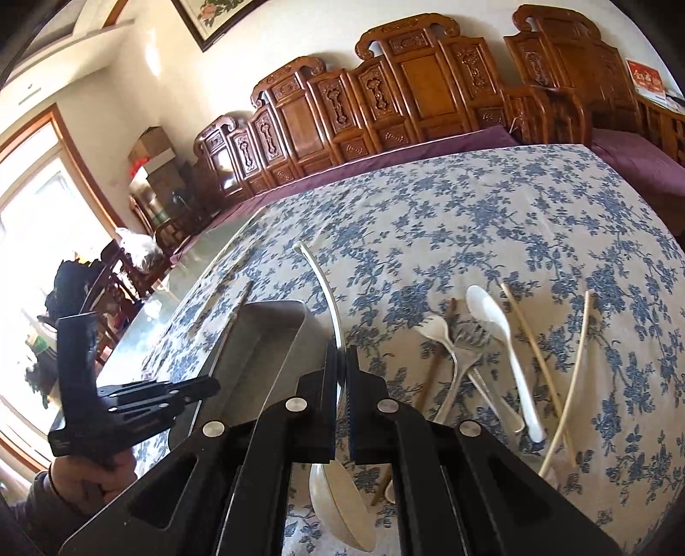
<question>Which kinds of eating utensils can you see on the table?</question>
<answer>Spoons, forks and chopsticks</answer>
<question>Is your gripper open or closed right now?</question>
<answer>The gripper looks closed, with its jaws brought together around a spoon's handle.</answer>
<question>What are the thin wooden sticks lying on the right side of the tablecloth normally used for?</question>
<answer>They look like chopsticks, which are normally used for picking up food.</answer>
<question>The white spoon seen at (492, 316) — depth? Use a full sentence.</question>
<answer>The distance from the camera to the white spoon seen at (492, 316) comes out to 8.5 inches.</answer>
